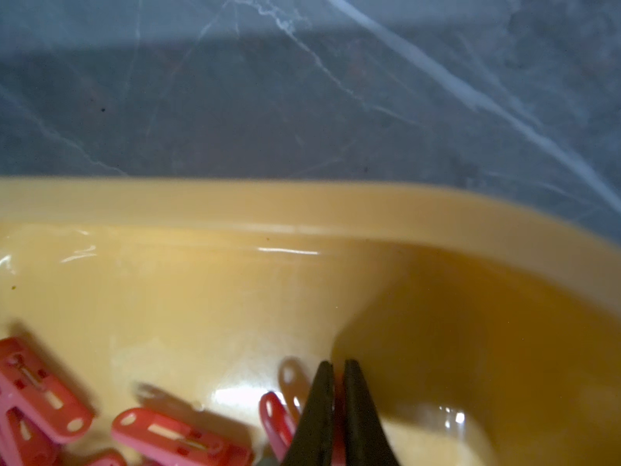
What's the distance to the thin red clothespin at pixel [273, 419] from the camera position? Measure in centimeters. ~10.5 cm.
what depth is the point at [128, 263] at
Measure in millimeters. ~115 mm.
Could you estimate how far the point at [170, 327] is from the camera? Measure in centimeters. ~11.3 cm.
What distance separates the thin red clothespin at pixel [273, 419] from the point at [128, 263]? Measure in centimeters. ~8.4 cm.
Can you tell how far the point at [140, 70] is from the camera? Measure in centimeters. ~10.9 cm.
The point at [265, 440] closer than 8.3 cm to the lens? No.
